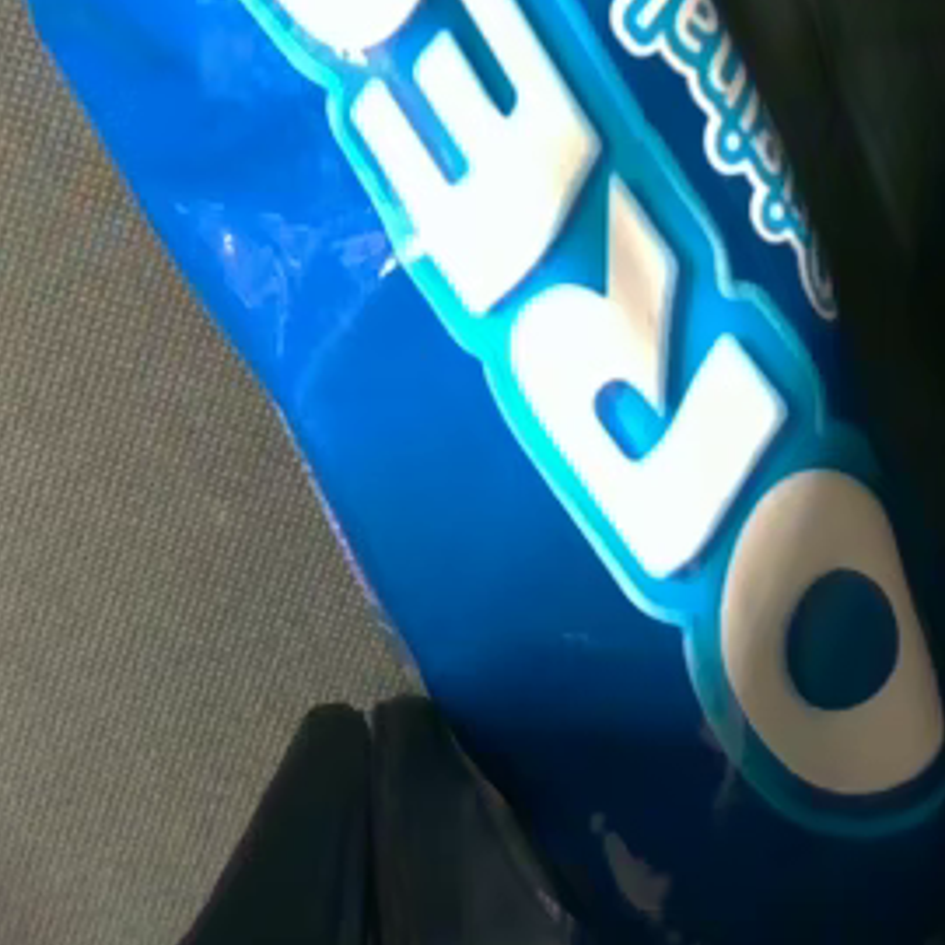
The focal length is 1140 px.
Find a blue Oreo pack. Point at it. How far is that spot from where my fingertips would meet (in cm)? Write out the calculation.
Where the fingertips would meet: at (351, 785), depth ≈ 9.5 cm
Blue Oreo pack: at (383, 29), depth ≈ 7.0 cm
Ahead = object depth − fingertip depth = 7.0 − 9.5 = -2.5 cm
Right of the fingertips ≈ 0.2 cm
Down from the fingertips ≈ -5.6 cm
Distance = √(ahead² + right² + down²) = √((-2.5)² + 0.2² + (-5.6)²) = 6.1 cm
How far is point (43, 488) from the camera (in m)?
0.113
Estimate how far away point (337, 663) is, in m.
0.121
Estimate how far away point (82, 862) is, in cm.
12.4
